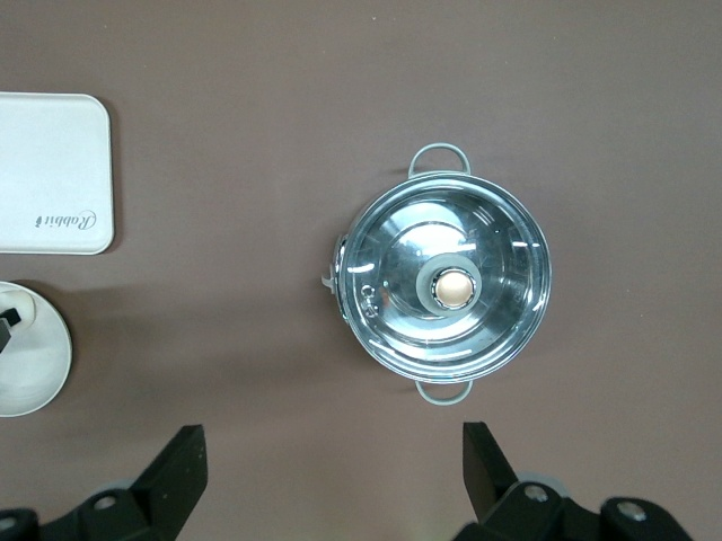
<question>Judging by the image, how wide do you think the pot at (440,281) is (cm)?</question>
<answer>24.2 cm</answer>
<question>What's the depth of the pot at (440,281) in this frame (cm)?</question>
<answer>44.6 cm</answer>
